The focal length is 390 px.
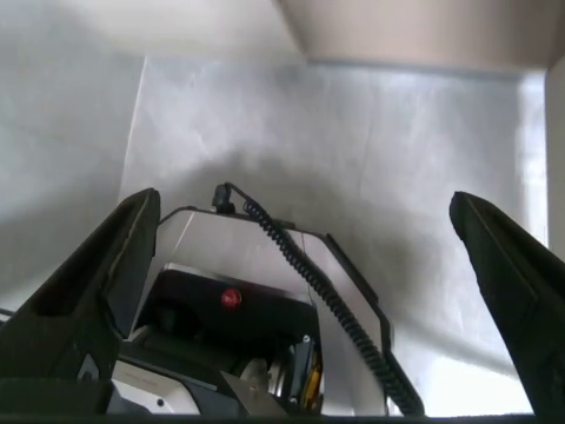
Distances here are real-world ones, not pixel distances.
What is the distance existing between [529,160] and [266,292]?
0.525m

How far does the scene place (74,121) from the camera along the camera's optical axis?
0.774 metres

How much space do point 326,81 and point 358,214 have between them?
0.910 ft

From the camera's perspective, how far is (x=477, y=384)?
706 millimetres

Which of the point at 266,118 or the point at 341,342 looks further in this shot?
the point at 266,118

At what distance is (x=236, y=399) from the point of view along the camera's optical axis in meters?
0.372

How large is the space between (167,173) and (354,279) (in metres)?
0.544

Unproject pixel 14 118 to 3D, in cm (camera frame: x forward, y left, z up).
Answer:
(65.0, 45.3, 15.9)

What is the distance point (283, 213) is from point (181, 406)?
1.620 ft

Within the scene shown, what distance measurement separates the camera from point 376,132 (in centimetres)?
77.1

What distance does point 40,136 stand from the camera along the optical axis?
71.0 centimetres

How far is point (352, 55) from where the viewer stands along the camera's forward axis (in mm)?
729

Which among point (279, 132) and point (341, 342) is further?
point (279, 132)

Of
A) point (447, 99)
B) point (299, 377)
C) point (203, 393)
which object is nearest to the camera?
point (203, 393)

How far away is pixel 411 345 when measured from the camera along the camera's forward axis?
2.442ft

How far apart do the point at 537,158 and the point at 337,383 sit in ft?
1.723

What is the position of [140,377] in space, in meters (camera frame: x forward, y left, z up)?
(0.396, 0.145, -0.169)

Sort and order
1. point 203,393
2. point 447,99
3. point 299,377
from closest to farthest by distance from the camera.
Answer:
point 203,393 → point 299,377 → point 447,99

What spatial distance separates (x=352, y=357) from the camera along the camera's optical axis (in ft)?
1.772

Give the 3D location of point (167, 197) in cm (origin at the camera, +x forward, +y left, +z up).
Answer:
(90.1, 26.6, 3.5)

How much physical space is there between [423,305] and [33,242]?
0.762m

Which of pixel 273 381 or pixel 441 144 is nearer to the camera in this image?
pixel 273 381

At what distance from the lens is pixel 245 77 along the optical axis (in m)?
0.846
